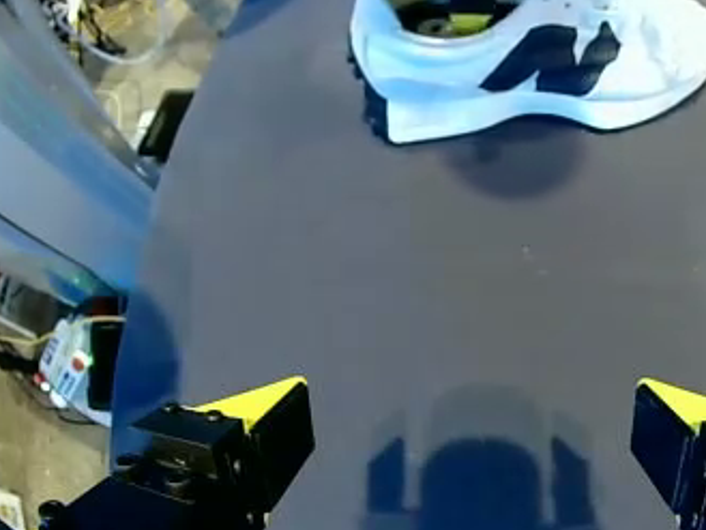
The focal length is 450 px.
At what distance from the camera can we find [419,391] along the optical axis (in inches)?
10.33

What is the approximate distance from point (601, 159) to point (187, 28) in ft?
6.716

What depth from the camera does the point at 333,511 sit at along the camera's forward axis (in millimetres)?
253

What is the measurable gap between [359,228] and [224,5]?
5.542ft

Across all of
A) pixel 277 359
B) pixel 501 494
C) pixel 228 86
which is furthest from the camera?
pixel 228 86

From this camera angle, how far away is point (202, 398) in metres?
0.303

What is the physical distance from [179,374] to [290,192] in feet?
0.528

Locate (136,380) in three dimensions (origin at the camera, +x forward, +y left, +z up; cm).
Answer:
(32.5, 17.8, -9.3)

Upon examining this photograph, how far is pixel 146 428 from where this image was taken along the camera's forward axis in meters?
0.083

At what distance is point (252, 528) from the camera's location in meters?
0.087

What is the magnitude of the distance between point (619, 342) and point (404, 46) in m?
0.223

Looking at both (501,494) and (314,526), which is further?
(314,526)

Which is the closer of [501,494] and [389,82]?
[501,494]

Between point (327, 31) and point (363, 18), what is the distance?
0.169 meters

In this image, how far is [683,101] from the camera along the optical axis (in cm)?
26.8

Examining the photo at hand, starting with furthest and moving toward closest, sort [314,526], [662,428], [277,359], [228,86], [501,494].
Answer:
[228,86] > [277,359] > [314,526] > [501,494] > [662,428]

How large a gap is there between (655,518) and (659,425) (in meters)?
0.185

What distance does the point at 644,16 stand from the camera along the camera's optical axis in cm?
21.7

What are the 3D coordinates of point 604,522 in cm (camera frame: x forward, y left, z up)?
(20.3, -13.3, -15.7)

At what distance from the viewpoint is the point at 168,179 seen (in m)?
0.383

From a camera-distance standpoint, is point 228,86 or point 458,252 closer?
point 458,252

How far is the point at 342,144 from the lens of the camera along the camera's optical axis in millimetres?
339

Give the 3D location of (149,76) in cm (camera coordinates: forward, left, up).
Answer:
(174.8, 95.7, 78.3)
